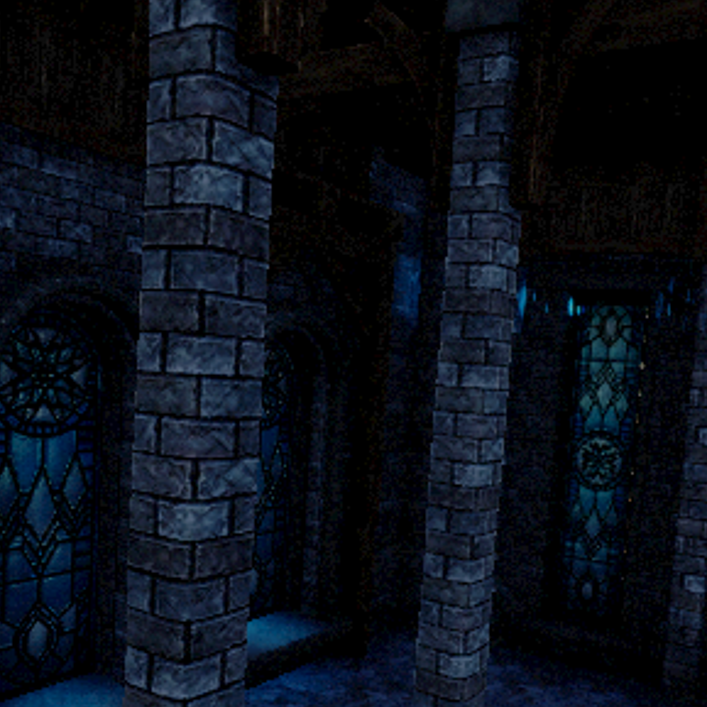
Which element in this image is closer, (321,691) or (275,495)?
(321,691)

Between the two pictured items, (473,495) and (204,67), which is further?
(473,495)

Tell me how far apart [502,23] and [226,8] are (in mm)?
3100

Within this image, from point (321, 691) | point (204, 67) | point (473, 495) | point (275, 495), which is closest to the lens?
point (204, 67)

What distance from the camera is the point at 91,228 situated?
780 centimetres

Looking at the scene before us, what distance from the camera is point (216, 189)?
397 cm

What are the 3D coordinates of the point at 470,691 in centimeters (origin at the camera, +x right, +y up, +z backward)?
(101, -290, -633)

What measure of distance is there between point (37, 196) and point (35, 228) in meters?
0.28

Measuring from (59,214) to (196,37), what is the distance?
4.03m

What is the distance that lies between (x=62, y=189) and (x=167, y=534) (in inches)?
181

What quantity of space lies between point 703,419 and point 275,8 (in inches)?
312

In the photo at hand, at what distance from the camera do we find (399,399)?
12121 millimetres

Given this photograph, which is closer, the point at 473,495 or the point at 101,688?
the point at 473,495

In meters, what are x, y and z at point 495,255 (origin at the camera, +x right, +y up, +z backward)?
(1.17, 0.76, -6.41)

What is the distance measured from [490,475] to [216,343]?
129 inches

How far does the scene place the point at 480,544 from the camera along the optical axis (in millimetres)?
6388

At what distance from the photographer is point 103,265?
7.91 meters

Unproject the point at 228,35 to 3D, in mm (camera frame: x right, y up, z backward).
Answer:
(-561, 1468, -3998)

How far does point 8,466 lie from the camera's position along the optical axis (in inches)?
298

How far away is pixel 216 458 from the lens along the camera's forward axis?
3971 millimetres

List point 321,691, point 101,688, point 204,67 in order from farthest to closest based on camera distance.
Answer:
point 321,691 → point 101,688 → point 204,67

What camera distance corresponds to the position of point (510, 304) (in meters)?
6.61

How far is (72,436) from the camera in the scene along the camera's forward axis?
8.10 metres
